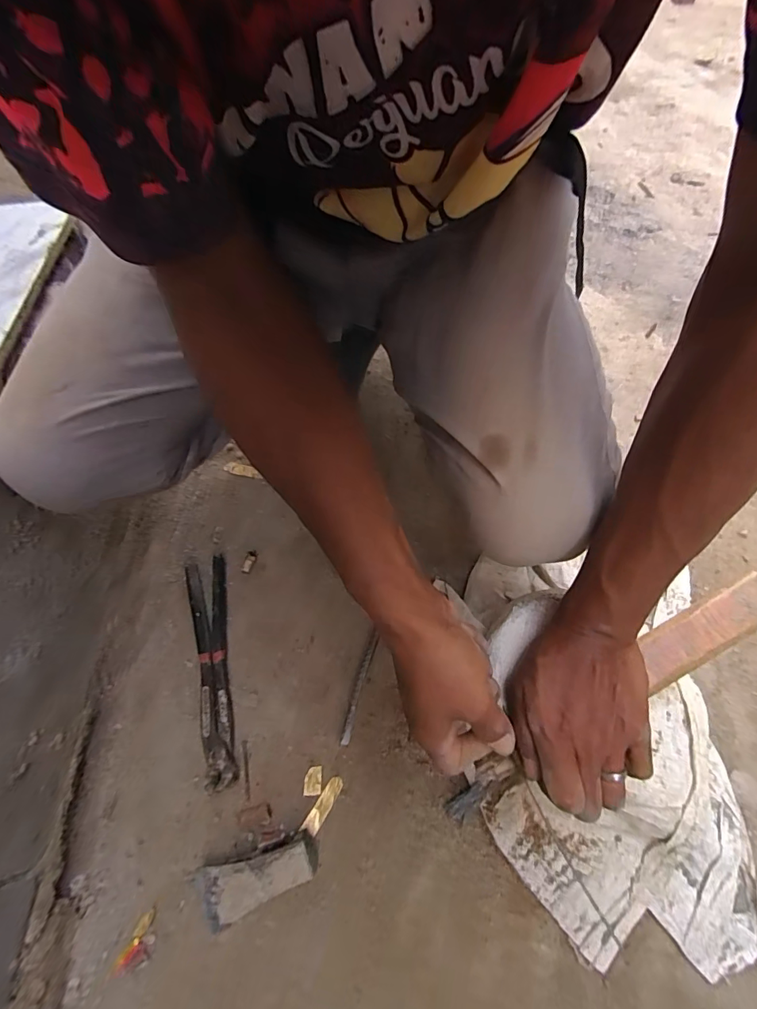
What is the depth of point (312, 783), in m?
0.418
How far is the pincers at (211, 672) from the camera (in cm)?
46.4
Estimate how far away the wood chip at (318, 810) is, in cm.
41.2
